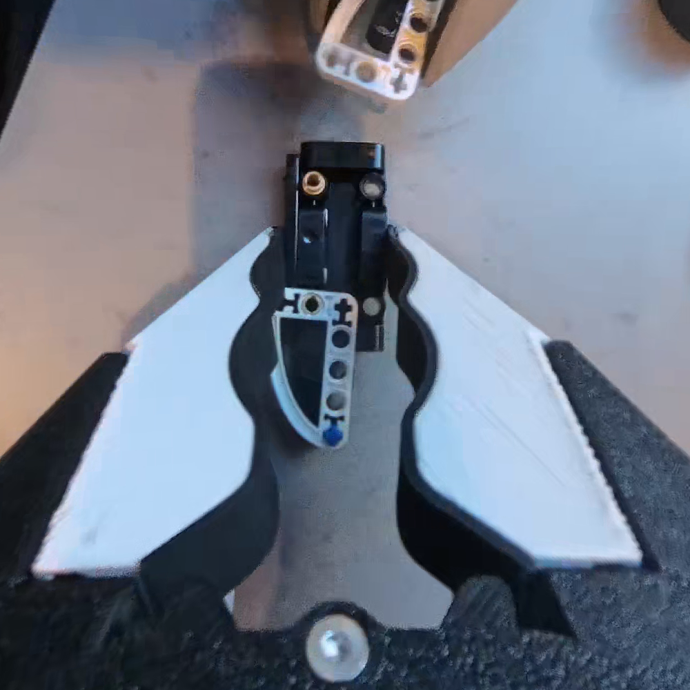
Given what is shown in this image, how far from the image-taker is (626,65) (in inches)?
6.58

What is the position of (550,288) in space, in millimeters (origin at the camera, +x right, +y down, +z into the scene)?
(62, -18, 168)

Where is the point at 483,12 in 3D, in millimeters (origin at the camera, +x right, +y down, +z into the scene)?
(29, -70, 111)

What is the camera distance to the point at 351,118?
0.506 ft

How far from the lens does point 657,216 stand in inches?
6.78

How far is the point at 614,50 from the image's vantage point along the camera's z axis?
0.17 m

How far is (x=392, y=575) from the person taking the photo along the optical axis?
0.17 metres

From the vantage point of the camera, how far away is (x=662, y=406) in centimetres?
17.6

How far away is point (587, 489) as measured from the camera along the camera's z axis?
74 mm

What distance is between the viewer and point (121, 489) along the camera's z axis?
2.85 inches

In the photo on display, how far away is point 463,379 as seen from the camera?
0.09 metres
